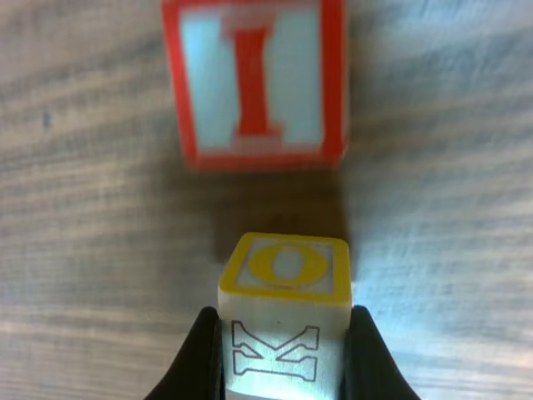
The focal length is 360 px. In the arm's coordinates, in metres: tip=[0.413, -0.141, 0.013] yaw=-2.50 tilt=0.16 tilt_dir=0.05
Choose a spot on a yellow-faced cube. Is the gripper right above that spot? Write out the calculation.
Yellow-faced cube: pixel (283, 287)
Spot straight below the gripper: (275, 328)
Gap right in the image ≈ 0.003 m
Gap up in the image ≈ 0.020 m
Image right, in the arm's axes = (cos(yaw), sin(yaw)) = (cos(-2.50), sin(-2.50)) = (-0.801, -0.598)
Image up, in the arm's axes = (-sin(yaw), cos(yaw)) = (0.598, -0.801)
Move = gap right × image right + gap up × image up = 0.003 × (-0.801, -0.598) + 0.020 × (0.598, -0.801) = (0.010, -0.018) m
Target = tip + move = (0.413, -0.141) + (0.010, -0.018) = (0.423, -0.159) m
Distance to move = √(0.010² + (-0.018)²) = 0.021 m
Lined up (within 0.02 m)? 0.021 ≥ 0.02, so no
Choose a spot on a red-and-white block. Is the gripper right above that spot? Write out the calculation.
Red-and-white block: pixel (257, 50)
Spot straight below the gripper: (275, 328)
Gap right in the image ≈ -0.001 m
Gap up in the image ≈ 0.067 m
Image right, in the arm's axes = (cos(yaw), sin(yaw)) = (cos(-2.50), sin(-2.50)) = (-0.801, -0.598)
Image up, in the arm's axes = (-sin(yaw), cos(yaw)) = (0.598, -0.801)
Move = gap right × image right + gap up × image up = -0.001 × (-0.801, -0.598) + 0.067 × (0.598, -0.801) = (0.041, -0.053) m
Target = tip + move = (0.413, -0.141) + (0.041, -0.053) = (0.454, -0.194) m
Distance to move = √(0.041² + (-0.053)²) = 0.067 m
Lined up (within 0.02 m)? 0.067 ≥ 0.02, so no
